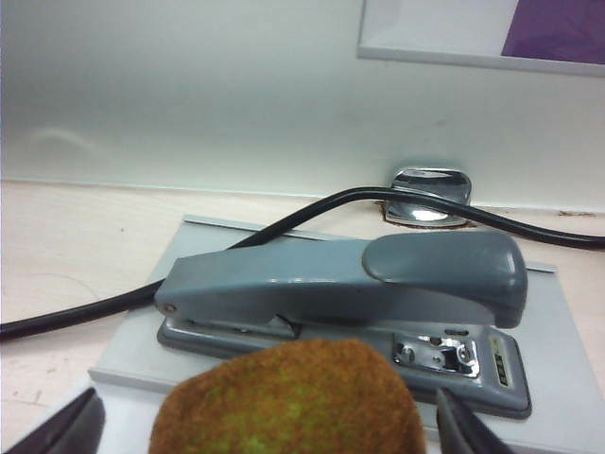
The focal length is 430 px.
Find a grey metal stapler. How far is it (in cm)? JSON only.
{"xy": [423, 297], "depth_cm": 12.7}
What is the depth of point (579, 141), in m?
0.212
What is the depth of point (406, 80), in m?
0.196
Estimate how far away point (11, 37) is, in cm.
19.5
